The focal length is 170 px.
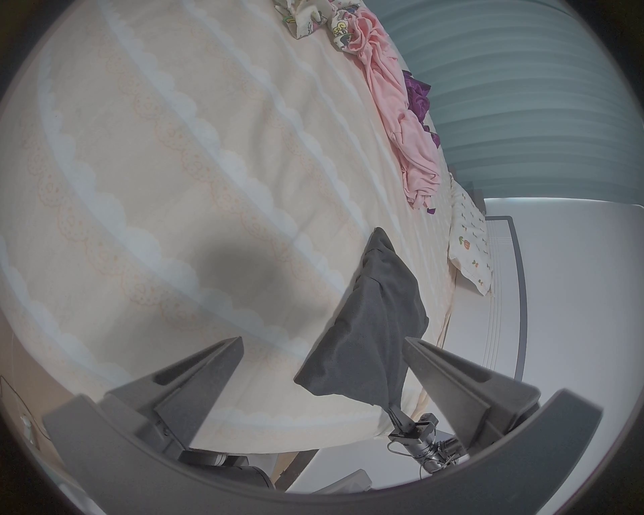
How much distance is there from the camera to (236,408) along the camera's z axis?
0.333ft

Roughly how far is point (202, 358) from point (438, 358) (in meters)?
0.11

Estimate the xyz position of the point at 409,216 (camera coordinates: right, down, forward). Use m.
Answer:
(0.182, -0.086, 0.330)

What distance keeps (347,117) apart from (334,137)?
52mm

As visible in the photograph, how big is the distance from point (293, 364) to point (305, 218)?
0.13 meters

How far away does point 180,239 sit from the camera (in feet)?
0.28

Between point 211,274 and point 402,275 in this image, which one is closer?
point 211,274

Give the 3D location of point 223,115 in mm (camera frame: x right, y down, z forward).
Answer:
(-70, -102, 92)

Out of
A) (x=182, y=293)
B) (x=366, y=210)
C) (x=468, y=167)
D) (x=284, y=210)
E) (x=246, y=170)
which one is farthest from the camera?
(x=468, y=167)

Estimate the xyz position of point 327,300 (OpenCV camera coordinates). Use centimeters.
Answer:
(0.6, 4.3, 17.2)

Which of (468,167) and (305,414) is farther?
(468,167)

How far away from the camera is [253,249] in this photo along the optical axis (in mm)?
118

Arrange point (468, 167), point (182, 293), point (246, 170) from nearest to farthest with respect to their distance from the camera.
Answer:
point (182, 293), point (246, 170), point (468, 167)

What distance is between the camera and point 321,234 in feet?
0.54

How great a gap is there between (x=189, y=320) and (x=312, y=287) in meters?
0.10

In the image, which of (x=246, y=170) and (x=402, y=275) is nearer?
(x=246, y=170)

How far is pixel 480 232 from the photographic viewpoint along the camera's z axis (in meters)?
0.82

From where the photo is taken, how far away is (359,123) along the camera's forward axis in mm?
204

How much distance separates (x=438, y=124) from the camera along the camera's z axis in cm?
96.9

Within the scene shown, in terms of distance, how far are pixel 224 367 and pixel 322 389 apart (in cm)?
10.8

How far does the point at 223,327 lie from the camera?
0.10 meters

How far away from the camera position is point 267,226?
126 millimetres

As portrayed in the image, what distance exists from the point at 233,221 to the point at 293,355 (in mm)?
121
